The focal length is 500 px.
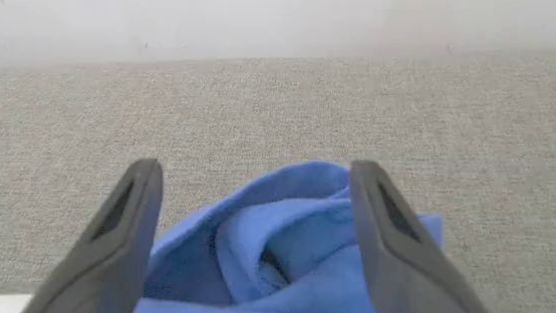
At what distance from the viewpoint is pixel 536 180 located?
266 millimetres

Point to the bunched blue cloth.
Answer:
[271, 293]

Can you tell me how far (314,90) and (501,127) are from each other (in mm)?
115

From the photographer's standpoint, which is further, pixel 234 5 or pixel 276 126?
pixel 234 5

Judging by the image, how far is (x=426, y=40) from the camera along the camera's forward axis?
1.441ft

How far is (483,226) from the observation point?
244 millimetres

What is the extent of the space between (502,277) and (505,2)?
276mm

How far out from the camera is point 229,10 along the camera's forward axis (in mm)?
419

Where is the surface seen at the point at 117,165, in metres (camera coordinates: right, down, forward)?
(-0.089, 0.005, 0.276)

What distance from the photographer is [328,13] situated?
0.420 m

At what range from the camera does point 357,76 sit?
341 mm

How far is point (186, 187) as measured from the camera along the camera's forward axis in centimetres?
26.3

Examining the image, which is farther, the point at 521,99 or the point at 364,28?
the point at 364,28

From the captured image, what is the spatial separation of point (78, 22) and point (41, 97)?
12.5 cm

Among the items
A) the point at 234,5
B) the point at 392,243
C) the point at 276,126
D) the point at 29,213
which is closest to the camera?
the point at 392,243

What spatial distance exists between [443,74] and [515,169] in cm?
9.6

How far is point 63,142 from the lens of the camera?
0.294 m

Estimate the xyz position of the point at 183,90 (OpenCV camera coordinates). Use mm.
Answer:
(-64, -45, 332)
